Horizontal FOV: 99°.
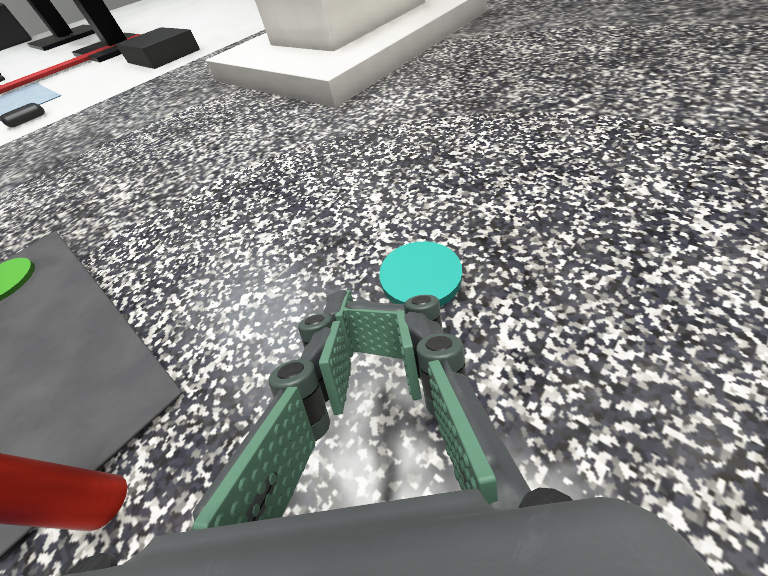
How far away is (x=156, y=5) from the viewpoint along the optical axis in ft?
6.946

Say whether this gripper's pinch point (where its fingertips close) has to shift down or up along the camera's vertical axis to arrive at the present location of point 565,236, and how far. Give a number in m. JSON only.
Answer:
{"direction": "up", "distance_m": 0.062}

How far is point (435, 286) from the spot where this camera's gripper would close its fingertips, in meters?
0.101

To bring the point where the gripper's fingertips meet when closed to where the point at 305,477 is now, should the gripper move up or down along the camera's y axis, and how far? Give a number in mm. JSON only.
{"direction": "down", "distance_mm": 96}

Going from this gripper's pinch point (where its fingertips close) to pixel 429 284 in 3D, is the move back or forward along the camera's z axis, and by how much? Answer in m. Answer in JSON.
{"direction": "forward", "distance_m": 0.088}

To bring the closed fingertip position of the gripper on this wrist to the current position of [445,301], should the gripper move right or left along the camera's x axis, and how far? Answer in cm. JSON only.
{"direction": "right", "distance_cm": 5.7}

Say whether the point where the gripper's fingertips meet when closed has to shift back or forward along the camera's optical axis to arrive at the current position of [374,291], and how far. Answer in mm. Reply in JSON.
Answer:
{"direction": "forward", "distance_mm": 106}

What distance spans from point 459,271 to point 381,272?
0.210ft

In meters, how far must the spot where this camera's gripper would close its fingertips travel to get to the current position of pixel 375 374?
0.073

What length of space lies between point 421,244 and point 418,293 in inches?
2.13

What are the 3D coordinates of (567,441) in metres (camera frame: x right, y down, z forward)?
(0.104, 0.087, 0.185)

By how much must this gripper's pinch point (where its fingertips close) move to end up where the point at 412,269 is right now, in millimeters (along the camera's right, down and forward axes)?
(33, -33, 101)

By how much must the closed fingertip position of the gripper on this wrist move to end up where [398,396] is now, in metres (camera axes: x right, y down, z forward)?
(0.019, 0.055, 0.047)

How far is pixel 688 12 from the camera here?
538mm

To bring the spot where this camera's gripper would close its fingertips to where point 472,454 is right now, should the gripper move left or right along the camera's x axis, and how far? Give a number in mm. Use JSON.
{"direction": "right", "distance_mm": 28}

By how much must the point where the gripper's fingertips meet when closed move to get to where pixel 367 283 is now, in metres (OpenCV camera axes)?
(-0.005, -0.021, 0.112)

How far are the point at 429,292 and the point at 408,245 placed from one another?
0.056 m

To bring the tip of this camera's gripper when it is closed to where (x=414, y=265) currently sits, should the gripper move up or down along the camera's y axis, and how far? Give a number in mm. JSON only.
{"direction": "up", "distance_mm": 36}

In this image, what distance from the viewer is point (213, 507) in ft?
0.223

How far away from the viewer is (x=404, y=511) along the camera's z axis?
47 mm
